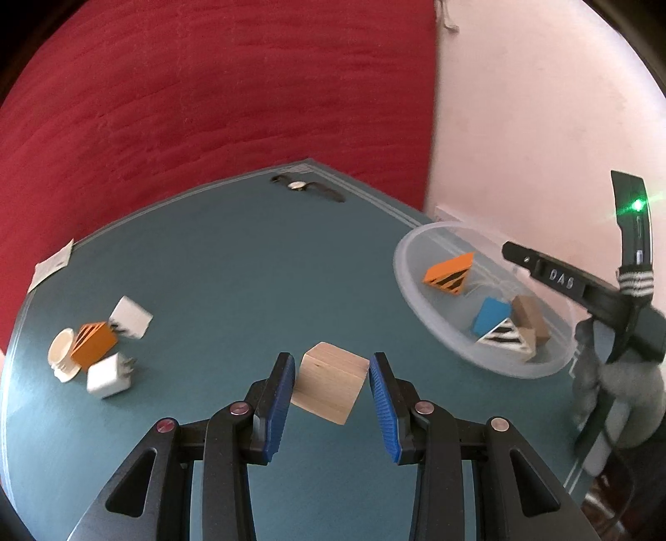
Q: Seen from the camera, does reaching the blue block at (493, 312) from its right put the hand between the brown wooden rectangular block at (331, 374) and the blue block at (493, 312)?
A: No
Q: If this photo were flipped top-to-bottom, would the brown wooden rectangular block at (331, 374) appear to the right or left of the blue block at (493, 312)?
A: Left
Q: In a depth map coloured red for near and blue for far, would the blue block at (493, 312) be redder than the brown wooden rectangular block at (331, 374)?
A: No
